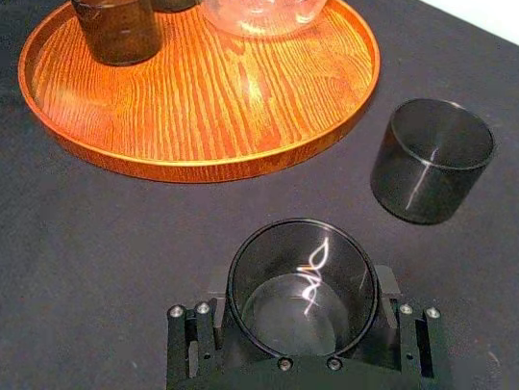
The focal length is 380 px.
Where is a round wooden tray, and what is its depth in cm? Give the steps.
Location: (219, 91)
Edge pixels: (22, 94), (375, 88)
Size in the image = √((375 - 22)² + (94 - 88)²) = 353 px
True size ≈ 28.7 cm
Depth = focal length · true size / size in the image = 380 · 28.7 / 353 = 30.9 cm
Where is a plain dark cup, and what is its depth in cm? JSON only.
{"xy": [116, 16], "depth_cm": 31.5}
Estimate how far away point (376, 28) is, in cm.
42.8
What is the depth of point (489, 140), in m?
0.235
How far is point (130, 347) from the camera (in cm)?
19.7
